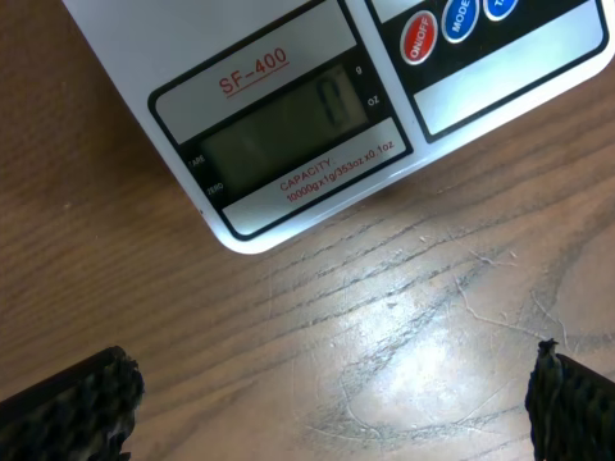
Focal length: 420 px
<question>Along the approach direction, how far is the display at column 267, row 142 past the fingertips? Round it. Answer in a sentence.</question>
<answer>I'd say 6 cm.</answer>
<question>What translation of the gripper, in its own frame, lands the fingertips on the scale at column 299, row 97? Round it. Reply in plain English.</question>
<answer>Should be 1 cm to the left, 5 cm up and 7 cm forward.</answer>
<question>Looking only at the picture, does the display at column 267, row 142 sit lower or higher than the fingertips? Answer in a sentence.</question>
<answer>The display at column 267, row 142 is higher in the picture.</answer>
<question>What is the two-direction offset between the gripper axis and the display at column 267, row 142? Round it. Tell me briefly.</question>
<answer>Just 2 cm to the left and 4 cm up.</answer>
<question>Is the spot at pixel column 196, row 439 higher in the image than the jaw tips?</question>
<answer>No.</answer>
